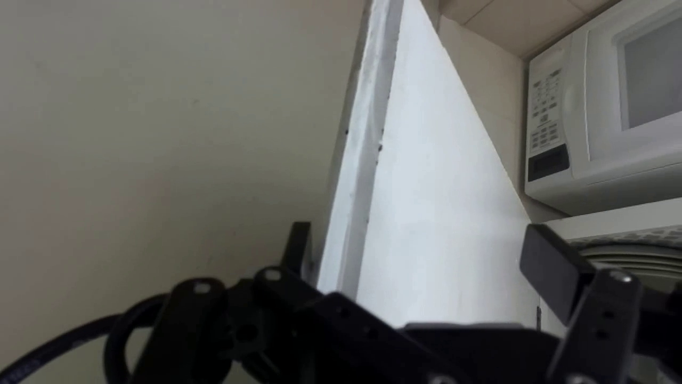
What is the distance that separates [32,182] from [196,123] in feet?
0.584

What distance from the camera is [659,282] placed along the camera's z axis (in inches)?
21.91

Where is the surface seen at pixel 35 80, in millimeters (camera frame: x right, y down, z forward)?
(-331, -121, 420)

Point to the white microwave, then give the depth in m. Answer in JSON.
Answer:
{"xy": [602, 101], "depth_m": 0.610}

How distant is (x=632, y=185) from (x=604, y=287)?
578mm

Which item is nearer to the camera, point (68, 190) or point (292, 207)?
point (68, 190)

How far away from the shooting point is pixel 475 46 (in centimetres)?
75.8

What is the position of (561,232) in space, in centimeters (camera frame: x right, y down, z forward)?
(35.6, 6.4, 64.1)

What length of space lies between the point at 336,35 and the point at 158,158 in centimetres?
32.9

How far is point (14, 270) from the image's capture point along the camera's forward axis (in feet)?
1.243

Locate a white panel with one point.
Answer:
[442, 176]

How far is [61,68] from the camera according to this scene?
17.08 inches

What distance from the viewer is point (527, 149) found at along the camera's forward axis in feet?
2.369

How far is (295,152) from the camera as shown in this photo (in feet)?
1.773

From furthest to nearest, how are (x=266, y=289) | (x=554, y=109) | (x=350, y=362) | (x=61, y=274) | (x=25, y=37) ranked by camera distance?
1. (x=554, y=109)
2. (x=25, y=37)
3. (x=61, y=274)
4. (x=266, y=289)
5. (x=350, y=362)

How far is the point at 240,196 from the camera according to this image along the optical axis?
49.3 cm

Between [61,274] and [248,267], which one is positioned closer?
[61,274]

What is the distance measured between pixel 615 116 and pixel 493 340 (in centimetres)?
63.3

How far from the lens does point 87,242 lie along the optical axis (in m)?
0.410
